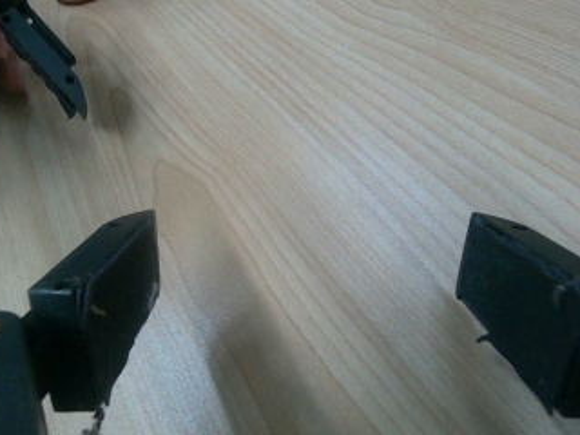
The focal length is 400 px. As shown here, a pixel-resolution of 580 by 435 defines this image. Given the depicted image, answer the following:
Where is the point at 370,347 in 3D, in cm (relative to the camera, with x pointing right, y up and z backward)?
(2.2, -3.5, -10.7)

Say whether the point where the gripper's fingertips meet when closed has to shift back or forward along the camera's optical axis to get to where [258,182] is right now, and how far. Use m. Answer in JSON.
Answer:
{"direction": "forward", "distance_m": 0.030}

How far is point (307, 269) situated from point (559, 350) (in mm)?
68

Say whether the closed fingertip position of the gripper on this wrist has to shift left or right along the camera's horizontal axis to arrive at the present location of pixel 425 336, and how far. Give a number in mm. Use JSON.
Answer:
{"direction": "right", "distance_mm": 33}

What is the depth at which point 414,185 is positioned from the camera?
132 millimetres

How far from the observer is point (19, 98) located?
0.639 ft

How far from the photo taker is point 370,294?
0.377ft

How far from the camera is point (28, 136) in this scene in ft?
0.584

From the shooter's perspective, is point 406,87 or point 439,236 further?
point 406,87

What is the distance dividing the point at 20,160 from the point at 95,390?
0.150 meters

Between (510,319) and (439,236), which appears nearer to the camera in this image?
(510,319)

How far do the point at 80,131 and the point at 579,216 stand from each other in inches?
7.53

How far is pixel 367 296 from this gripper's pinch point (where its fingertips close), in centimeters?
2.5

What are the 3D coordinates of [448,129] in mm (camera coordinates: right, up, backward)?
(56, 31, -143)

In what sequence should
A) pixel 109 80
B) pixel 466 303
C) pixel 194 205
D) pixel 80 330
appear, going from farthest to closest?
pixel 109 80
pixel 194 205
pixel 466 303
pixel 80 330

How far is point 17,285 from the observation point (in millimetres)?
135

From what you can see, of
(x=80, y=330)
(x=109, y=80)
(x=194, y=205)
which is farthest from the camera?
(x=109, y=80)

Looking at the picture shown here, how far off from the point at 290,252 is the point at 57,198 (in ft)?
0.329

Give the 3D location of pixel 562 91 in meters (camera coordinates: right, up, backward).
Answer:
(0.097, 0.045, -0.144)

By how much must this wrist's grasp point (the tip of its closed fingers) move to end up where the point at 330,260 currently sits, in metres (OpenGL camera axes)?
(0.010, -0.007, -0.010)

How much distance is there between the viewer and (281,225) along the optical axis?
132 millimetres

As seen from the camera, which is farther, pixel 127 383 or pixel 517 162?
pixel 517 162

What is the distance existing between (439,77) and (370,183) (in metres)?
0.058

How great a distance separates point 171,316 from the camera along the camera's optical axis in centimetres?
12.0

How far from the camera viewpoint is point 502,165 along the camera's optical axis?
13.1 cm

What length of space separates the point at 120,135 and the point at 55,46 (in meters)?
0.041

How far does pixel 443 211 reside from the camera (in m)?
0.126
